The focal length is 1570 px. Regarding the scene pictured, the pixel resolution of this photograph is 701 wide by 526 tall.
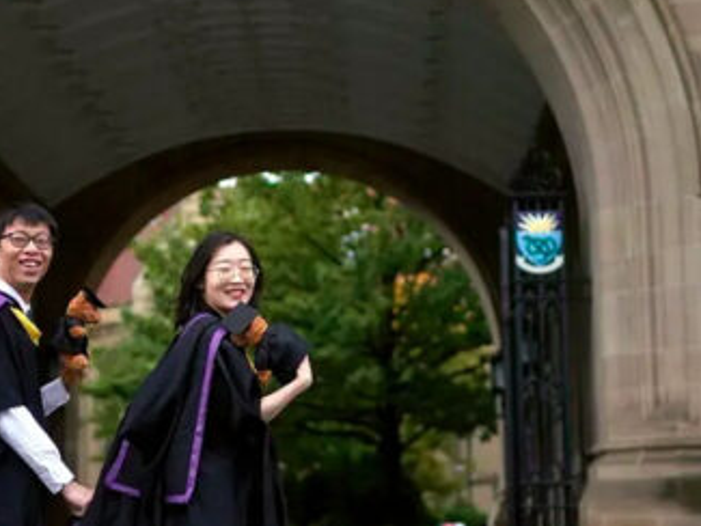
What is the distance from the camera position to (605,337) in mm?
10346

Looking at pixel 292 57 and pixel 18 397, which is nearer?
pixel 18 397

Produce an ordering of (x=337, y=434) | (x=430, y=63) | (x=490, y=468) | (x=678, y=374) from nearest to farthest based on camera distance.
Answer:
(x=678, y=374) → (x=430, y=63) → (x=337, y=434) → (x=490, y=468)

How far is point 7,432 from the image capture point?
4325 mm

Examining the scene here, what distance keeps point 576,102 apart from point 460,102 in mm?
7635

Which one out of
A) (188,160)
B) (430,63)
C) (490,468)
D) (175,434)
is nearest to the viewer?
(175,434)

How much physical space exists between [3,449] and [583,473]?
8100 millimetres

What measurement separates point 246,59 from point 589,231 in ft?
26.1

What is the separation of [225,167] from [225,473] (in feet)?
56.7

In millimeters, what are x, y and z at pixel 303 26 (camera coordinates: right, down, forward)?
(-512, -2509, 16810)

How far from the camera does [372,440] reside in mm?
28495

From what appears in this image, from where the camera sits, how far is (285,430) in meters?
28.0

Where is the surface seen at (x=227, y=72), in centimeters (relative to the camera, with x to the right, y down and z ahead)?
(-144, -223, 1834)

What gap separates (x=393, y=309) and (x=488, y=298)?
271 inches

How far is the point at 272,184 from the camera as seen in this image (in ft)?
96.7

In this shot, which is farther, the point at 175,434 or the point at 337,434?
the point at 337,434

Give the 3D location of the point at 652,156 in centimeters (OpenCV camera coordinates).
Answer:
(193, -68, 1027)

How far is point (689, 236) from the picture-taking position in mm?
10146

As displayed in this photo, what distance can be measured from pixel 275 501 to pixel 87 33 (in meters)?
12.1

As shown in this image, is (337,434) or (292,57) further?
(337,434)

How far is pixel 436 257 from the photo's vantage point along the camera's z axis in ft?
91.9

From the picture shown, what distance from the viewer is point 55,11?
593 inches

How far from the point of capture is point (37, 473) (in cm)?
433
